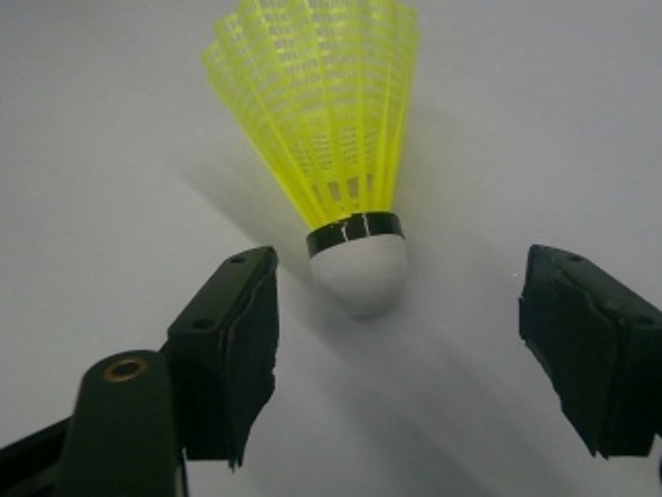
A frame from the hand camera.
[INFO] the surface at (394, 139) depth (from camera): 12.3 cm.
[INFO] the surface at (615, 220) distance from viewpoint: 13.8 cm.
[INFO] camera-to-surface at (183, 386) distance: 6.7 cm.
